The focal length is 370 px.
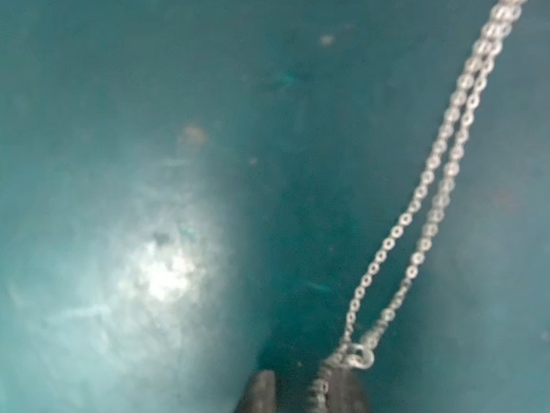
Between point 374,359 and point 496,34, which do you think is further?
point 374,359

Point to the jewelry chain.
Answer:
(461, 104)

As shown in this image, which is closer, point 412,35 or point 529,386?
point 412,35

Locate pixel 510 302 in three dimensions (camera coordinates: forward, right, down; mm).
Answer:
(89, 58, 22)

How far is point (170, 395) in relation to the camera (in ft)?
0.329

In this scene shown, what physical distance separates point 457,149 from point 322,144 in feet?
0.097

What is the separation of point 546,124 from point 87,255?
10.7cm

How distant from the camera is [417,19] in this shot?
72 mm

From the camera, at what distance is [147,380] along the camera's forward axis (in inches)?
3.90

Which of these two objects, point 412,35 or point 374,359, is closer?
point 412,35

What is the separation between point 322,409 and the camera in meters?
0.098

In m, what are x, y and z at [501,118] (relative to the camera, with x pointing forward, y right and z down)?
(0.077, 0.049, -0.018)

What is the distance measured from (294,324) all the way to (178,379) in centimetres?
3.4

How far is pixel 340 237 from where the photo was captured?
8.6cm

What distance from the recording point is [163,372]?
0.098 m

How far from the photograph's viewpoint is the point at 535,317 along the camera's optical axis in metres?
0.089

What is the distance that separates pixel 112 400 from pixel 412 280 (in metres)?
0.083

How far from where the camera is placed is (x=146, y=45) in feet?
0.248
